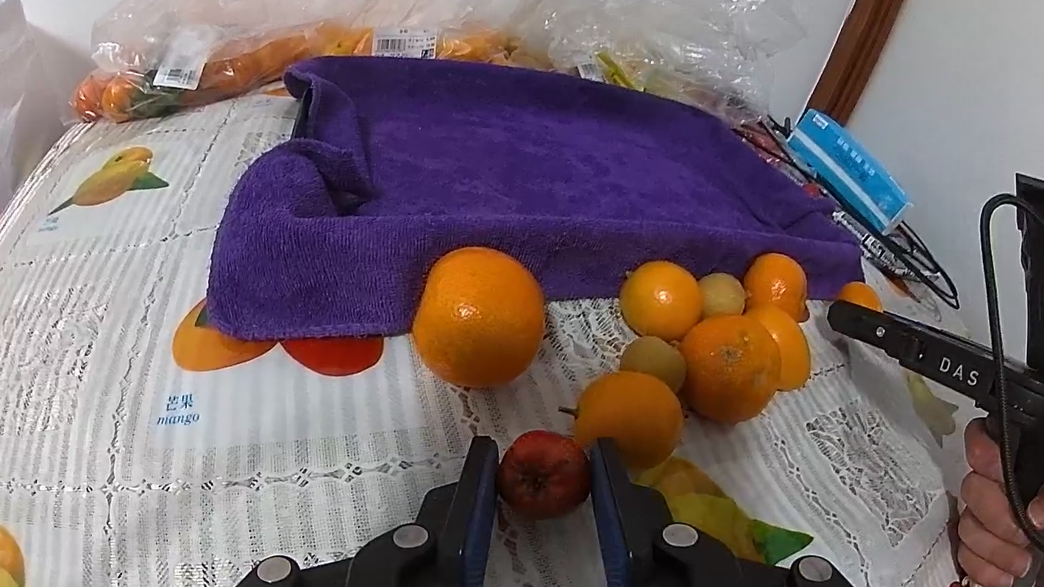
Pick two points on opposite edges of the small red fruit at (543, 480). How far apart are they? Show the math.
Physical span ≈ 2.4 cm
Endpoints: (543, 430), (543, 519)
Span in pixels = 519 − 430 = 89 px
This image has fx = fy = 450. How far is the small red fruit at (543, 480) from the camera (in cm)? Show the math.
Distance from the camera = focal length × physical span / span in pixels = 450 × 2.4 / 89 = 12.1 cm
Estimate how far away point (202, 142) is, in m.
0.200
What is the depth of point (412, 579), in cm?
6.9
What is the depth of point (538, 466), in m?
0.113
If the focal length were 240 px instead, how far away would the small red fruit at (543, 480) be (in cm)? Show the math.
Distance from the camera = focal length × physical span / span in pixels = 240 × 2.4 / 89 = 6.5 cm
